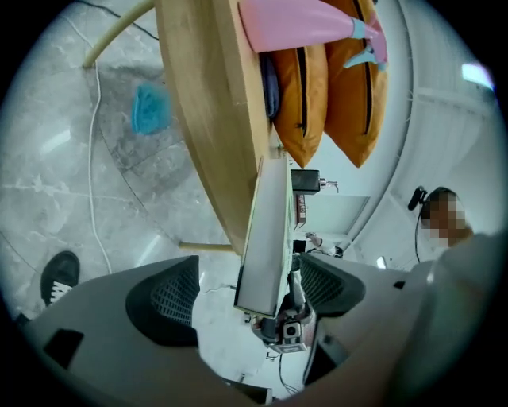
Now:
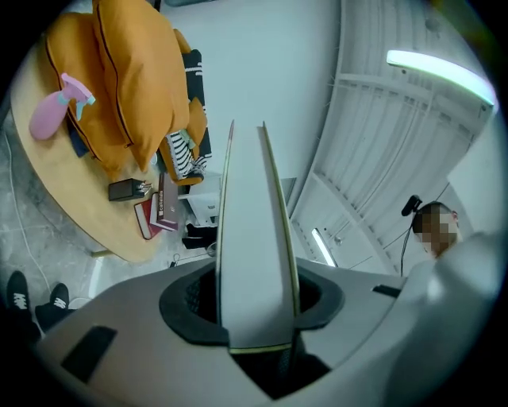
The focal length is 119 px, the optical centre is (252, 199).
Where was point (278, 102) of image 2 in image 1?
hidden
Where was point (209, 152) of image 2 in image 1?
hidden
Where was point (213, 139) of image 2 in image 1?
hidden
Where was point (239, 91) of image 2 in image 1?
hidden
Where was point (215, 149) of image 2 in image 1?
hidden
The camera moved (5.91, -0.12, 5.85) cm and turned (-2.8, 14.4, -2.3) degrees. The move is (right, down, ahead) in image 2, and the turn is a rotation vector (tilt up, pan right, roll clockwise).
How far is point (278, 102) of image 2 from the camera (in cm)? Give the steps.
Match in image 1: hidden, so can't triangulate
Estimated depth: about 150.2 cm
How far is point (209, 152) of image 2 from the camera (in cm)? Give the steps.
Match in image 1: hidden, so can't triangulate
Estimated depth: about 178.6 cm
